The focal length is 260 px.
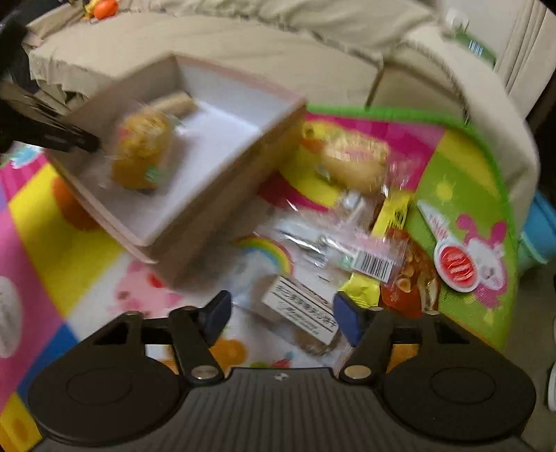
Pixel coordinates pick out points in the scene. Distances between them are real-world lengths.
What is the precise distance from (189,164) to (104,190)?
3.89 inches

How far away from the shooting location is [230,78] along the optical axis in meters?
0.239

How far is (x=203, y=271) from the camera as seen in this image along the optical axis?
211 millimetres

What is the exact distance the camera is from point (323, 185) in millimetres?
248

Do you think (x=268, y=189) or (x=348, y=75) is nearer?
(x=268, y=189)

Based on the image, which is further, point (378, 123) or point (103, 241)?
point (378, 123)

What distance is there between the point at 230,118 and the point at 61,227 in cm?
22.6

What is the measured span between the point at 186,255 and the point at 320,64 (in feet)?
2.115

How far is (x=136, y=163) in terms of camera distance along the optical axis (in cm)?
20.6

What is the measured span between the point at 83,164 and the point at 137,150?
0.103 metres

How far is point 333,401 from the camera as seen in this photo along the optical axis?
0.048m

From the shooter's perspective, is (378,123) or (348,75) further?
(348,75)

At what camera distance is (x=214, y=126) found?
10.54 inches

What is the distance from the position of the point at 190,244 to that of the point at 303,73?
1.754 ft

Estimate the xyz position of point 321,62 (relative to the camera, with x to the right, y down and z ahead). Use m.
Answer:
(0.106, -0.491, 0.589)

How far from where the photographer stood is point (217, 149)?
0.254 meters

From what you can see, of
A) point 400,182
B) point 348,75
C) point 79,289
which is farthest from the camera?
point 348,75

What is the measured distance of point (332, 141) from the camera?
227mm

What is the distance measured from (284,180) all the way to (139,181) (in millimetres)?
142

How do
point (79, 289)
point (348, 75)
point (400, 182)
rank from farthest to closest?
point (348, 75), point (400, 182), point (79, 289)

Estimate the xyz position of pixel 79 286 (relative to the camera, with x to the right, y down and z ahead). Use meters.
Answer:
(-0.187, 0.042, 0.180)

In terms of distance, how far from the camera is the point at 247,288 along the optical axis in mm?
204

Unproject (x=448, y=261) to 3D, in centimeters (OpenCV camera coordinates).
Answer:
(15.7, 2.0, 21.1)
